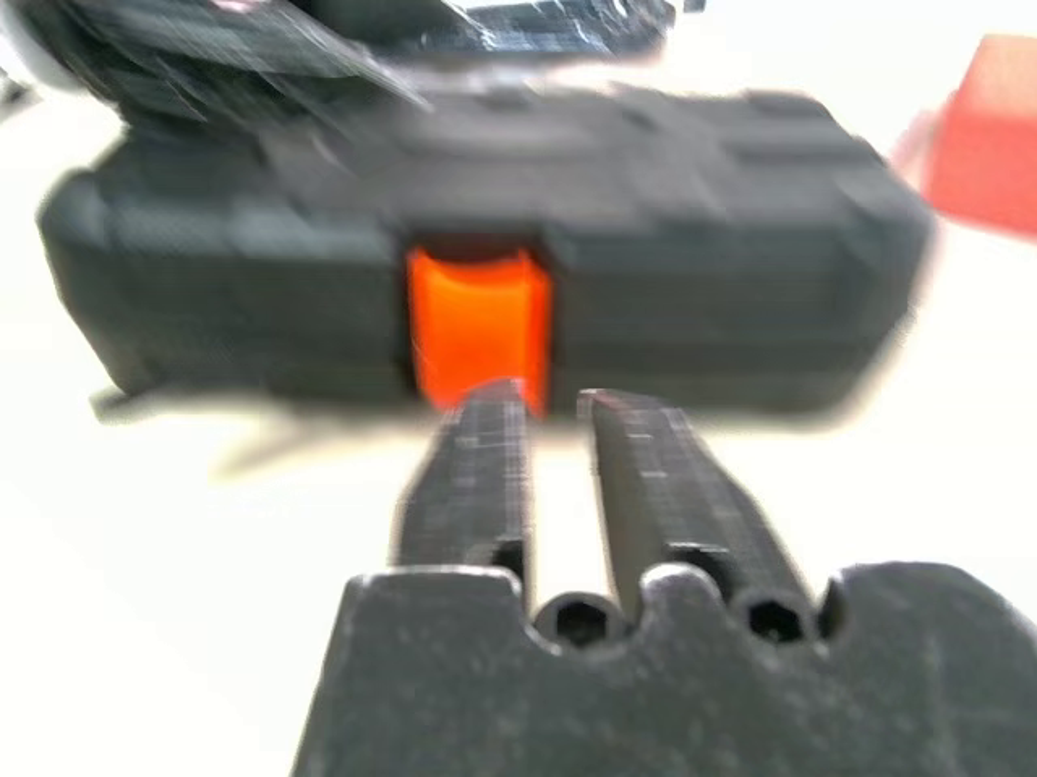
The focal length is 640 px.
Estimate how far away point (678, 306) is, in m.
0.164
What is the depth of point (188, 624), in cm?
14.0
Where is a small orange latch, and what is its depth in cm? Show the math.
Pixel: (480, 316)
Opposite edges: (412, 329), (548, 332)
Span in pixels = sqrt((548 - 412)**2 + (332 - 329)**2) = 136 px
Actual span ~ 3.5 cm
Depth = focal length * actual span / span in pixels = 640 * 3.5 / 136 = 16.5 cm
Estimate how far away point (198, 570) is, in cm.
15.1
